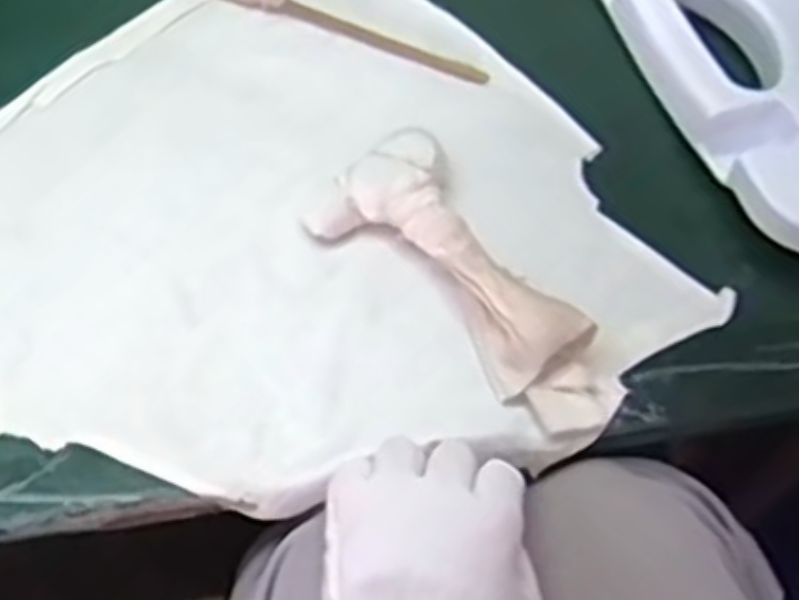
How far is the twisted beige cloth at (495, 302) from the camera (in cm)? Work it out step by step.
Endpoints: (348, 167), (620, 402)
Actual size ~ 18.0 cm
Size in the image = sqrt((620 - 348)**2 + (402 - 167)**2) = 359 px
Focal length ~ 1110 px
Distance from the camera = focal length * actual size / size in the image = 1110 * 18.0 / 359 = 55.7 cm
